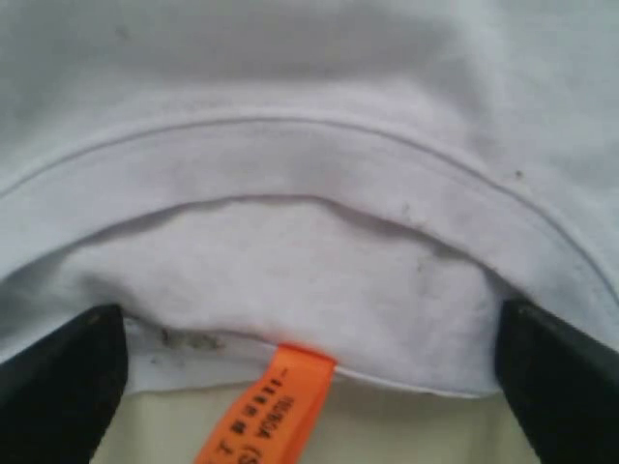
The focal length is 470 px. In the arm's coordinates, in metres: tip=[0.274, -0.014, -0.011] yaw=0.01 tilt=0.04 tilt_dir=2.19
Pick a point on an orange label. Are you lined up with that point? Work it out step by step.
Orange label: pixel (261, 411)
Where the gripper would land: (314, 337)
Error right in the image ≈ -0.009 m
Error up in the image ≈ 0.004 m
Image right, in the arm's axes = (cos(yaw), sin(yaw)) = (cos(0.01), sin(0.01)) = (1.000, 0.010)
Image up, in the arm's axes = (-sin(yaw), cos(yaw)) = (-0.010, 1.000)
Move = error right × image right + error up × image up = -0.009 × (1.000, 0.010) + 0.004 × (-0.010, 1.000) = (-0.009, 0.004) m
Goal = tip + move = (0.274, -0.014) + (-0.009, 0.004) = (0.265, -0.010) m
Distance to move = √((-0.009)² + 0.004²) = 0.010 m
Lined up (within 0.02 m)? 0.010 < 0.02, so yes
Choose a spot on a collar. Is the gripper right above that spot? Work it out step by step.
Collar: pixel (290, 155)
Where the gripper would land: (314, 337)
Error right in the image ≈ -0.006 m
Error up in the image ≈ 0.046 m
Image right, in the arm's axes = (cos(yaw), sin(yaw)) = (cos(0.01), sin(0.01)) = (1.000, 0.010)
Image up, in the arm's axes = (-sin(yaw), cos(yaw)) = (-0.010, 1.000)
Move = error right × image right + error up × image up = -0.006 × (1.000, 0.010) + 0.046 × (-0.010, 1.000) = (-0.006, 0.046) m
Goal = tip + move = (0.274, -0.014) + (-0.006, 0.046) = (0.268, 0.032) m
Distance to move = √((-0.006)² + 0.046²) = 0.046 m
Lined up (within 0.02 m)? 0.046 ≥ 0.02, so no
